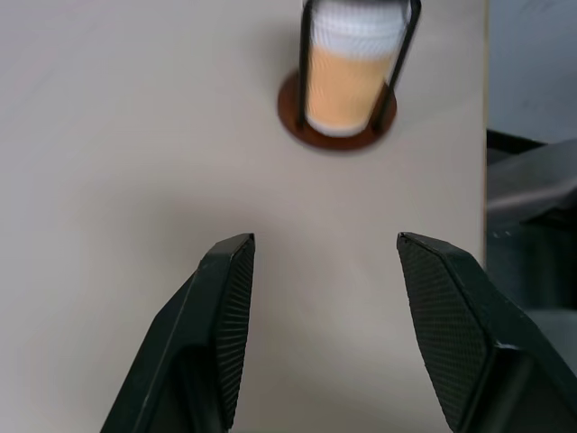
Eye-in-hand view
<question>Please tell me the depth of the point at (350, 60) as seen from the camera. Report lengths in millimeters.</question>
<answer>229 millimeters</answer>
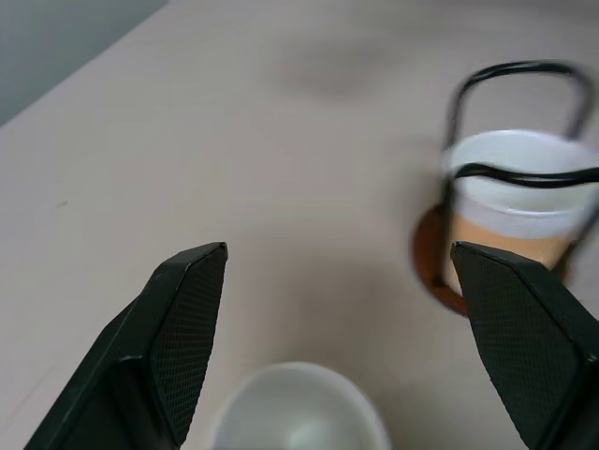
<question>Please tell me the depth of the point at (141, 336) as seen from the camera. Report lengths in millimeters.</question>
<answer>61 millimeters</answer>
